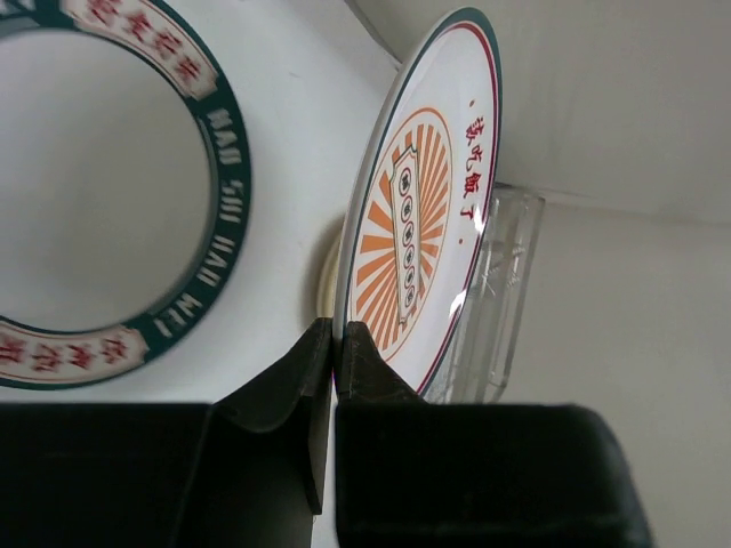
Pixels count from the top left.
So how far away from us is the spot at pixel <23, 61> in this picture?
0.173 m

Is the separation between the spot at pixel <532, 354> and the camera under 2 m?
Yes

